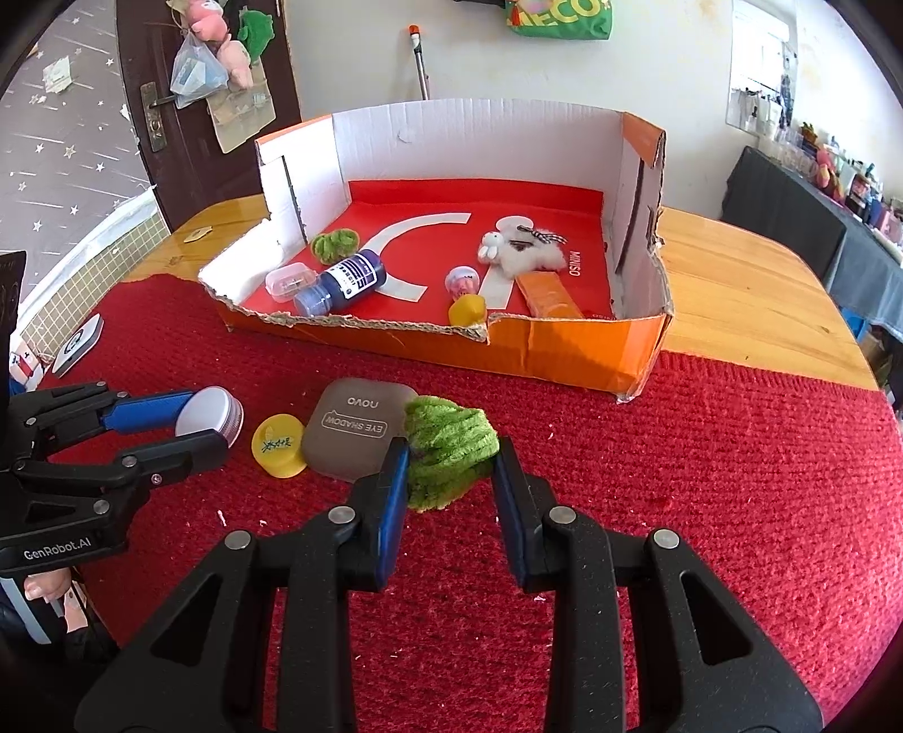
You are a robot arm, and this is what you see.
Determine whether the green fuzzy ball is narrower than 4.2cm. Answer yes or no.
yes
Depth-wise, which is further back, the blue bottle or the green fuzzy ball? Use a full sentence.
When the blue bottle and the green fuzzy ball are compared by camera distance, the farther is the blue bottle.
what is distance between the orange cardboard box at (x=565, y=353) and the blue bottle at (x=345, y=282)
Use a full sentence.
A straight line from the orange cardboard box to the blue bottle would be 13.0cm long.
